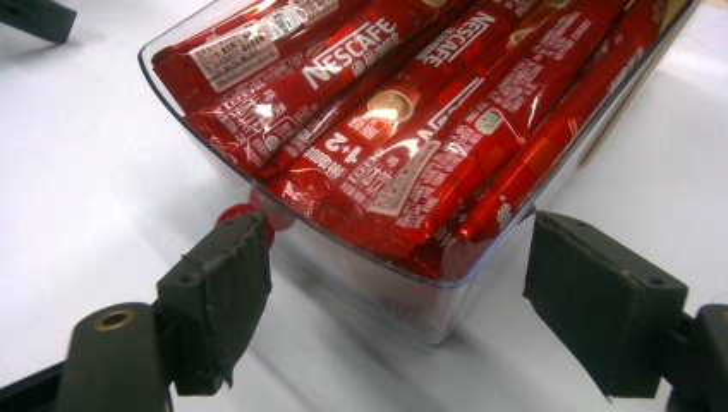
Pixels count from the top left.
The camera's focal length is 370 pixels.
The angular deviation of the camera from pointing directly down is 39 degrees.
